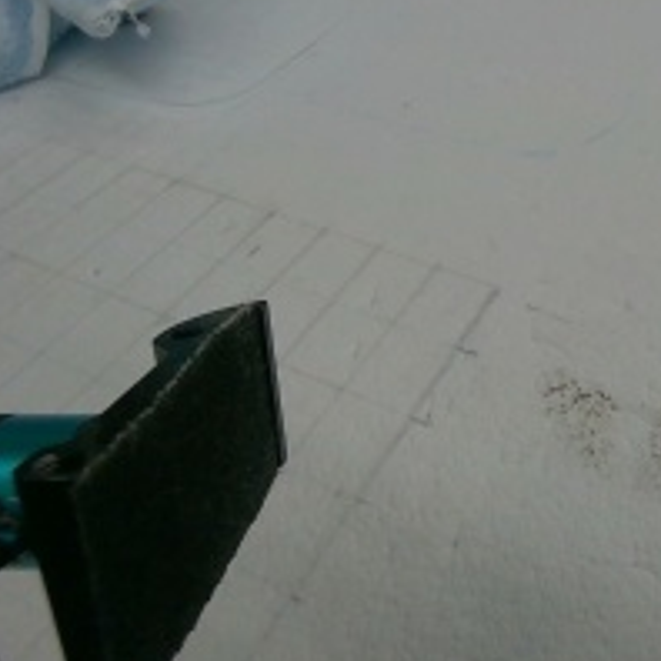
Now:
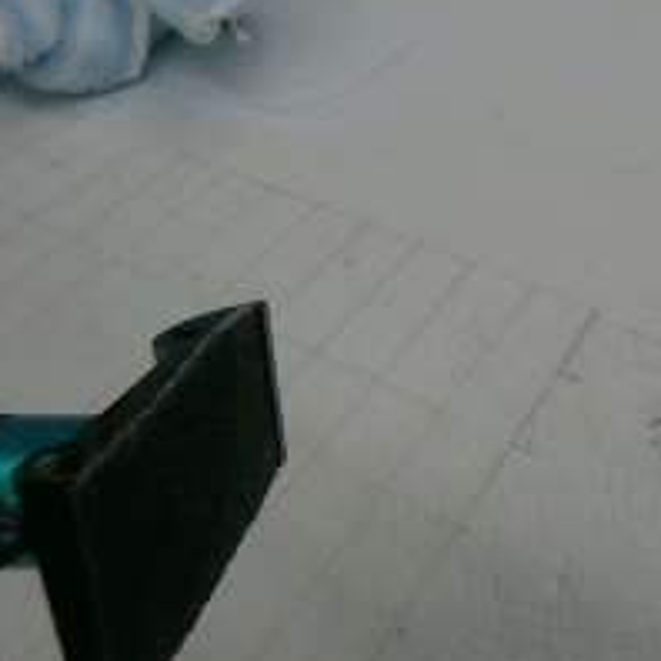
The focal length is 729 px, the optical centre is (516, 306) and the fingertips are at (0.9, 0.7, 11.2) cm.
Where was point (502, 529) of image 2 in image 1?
[399, 498]
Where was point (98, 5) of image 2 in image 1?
out of view
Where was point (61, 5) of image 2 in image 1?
out of view
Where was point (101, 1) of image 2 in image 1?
out of view
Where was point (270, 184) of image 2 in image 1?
[175, 177]
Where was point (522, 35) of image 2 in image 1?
[434, 26]
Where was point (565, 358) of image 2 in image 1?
[465, 335]
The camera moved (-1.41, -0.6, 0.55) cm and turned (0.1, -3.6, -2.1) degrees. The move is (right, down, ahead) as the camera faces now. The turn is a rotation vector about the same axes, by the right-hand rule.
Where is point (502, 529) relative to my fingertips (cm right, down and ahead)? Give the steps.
In image 1: (399, 498)
Lens distortion: small
Corrected for the turn = (399, 498) rotated by (-0.1, 3.6, 2.1) degrees = (439, 494)
Shift in x = 439 − 502 = -63 px
Pixels from centre = 439 − 516 = -77 px
Depth = (focal length × move right − pixels from centre × move ahead) ÷ shift = (729 × (-1.41) − (-77) × 0.55) ÷ (-63) = (-1027.89 − (-42.35)) ÷ (-63) = -985.54 ÷ (-63) = 15.6 cm
Right of the camera = (x − centre x) × depth ÷ focal length = (502 − 516) × 15.6 ÷ 729 = -0.3 cm
Down from the camera = (y − centre y) × depth ÷ focal length = (529 − 306) × 15.6 ÷ 729 = 4.8 cm
From the fingertips = (right, down, depth) − fingertips = (-0.3, 4.8, 15.6) − (0.9, 0.7, 11.2) = (-1.2, 4.1, 4.4) cm
Is that point where the fingertips would close? no
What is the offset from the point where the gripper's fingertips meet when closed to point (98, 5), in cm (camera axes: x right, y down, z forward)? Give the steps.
In image 1: out of view, so can't triangulate
Depth by eye ≈ 27.4 cm
Right of the camera ≈ -15.9 cm
Down from the camera ≈ -11.5 cm
From the fingertips = (right, down, depth) − fingertips = (-15.9, -11.5, 27.4) − (0.9, 0.7, 11.2) = (-16.8, -12.2, 16.2) cm
Is that point where the fingertips would close? no
